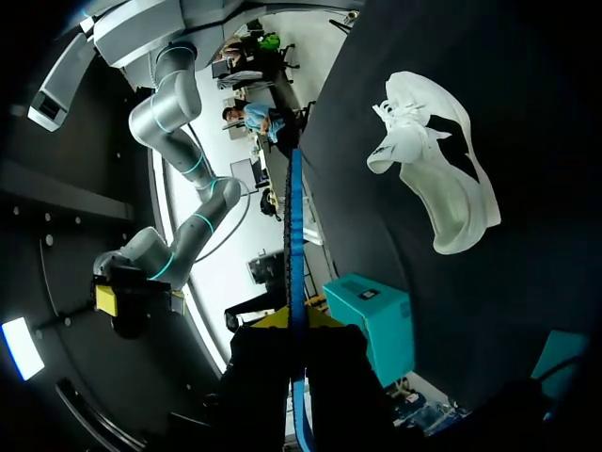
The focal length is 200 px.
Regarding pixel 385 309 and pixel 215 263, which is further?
pixel 215 263

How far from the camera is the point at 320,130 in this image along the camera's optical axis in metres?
0.662

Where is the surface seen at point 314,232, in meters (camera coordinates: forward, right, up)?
(2.667, 0.203, -0.017)

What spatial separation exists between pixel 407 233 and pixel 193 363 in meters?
3.824

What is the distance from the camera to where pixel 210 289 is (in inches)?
121.02

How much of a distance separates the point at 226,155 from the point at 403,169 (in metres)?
3.498

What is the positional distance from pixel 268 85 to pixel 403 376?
470.9 centimetres

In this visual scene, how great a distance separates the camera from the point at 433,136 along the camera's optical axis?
0.607ft

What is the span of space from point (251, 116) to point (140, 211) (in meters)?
2.338

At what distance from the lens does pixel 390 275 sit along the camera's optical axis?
519mm

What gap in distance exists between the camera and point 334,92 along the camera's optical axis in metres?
0.476

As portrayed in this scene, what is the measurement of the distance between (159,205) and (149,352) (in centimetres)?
234.9

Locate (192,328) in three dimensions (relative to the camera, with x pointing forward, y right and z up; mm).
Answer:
(2604, -1735, -1574)

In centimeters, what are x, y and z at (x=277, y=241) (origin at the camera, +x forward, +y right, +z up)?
(326.0, -37.0, -17.5)

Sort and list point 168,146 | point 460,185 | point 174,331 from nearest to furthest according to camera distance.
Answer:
point 460,185 < point 168,146 < point 174,331

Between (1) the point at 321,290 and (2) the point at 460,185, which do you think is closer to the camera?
(2) the point at 460,185

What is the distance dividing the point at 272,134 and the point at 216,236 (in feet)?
6.150

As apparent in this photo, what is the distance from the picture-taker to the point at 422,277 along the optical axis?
38.5cm

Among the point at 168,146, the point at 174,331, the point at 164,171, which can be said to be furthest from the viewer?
the point at 164,171

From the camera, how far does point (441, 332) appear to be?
0.332 meters

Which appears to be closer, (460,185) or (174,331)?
(460,185)

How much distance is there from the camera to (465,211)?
0.184m

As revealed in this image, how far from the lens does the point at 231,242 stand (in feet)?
10.335
